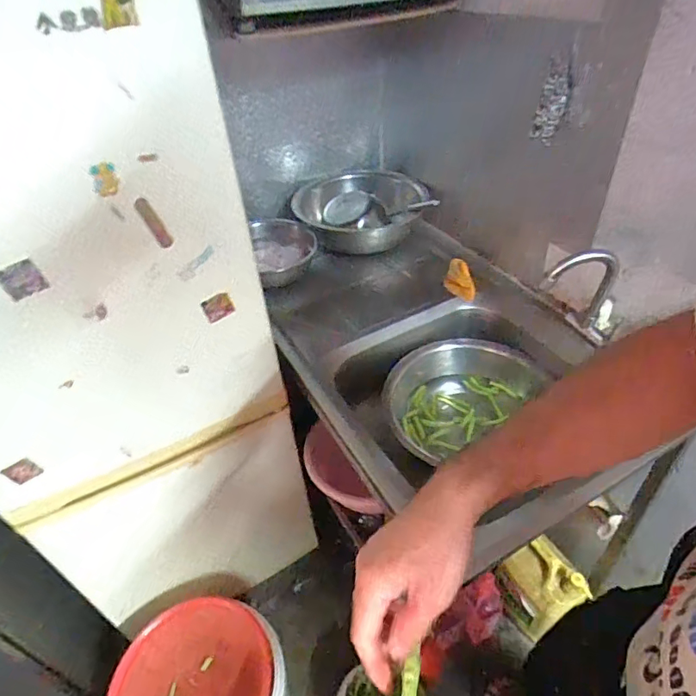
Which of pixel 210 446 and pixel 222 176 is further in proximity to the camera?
pixel 210 446

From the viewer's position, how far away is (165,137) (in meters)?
0.61

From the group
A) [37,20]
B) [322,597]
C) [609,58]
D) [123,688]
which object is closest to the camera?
[37,20]

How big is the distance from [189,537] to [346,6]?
1204 mm

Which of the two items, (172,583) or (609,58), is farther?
(172,583)

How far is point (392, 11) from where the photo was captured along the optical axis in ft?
3.15

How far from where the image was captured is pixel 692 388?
1.249ft

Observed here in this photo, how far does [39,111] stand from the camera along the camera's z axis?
1.718ft

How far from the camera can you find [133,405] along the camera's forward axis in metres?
0.81

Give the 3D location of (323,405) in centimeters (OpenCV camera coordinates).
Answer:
(-4.4, 10.4, 88.7)

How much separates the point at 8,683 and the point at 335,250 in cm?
132.6

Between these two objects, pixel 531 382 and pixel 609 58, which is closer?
pixel 609 58

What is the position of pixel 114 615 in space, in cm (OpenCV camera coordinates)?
(-54.2, 62.2, 114.1)

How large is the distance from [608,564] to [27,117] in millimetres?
1336

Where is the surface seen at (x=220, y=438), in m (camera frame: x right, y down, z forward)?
(-0.248, 0.176, 0.952)

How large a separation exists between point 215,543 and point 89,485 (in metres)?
0.50

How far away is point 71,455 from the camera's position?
79.8 centimetres

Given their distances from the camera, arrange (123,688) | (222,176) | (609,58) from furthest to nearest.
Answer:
1. (123,688)
2. (609,58)
3. (222,176)

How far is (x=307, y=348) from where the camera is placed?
1040 mm

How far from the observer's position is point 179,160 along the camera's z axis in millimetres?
635

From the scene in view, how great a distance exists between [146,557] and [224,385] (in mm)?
589

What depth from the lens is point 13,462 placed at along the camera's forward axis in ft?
2.47

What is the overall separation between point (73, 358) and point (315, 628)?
1.05m
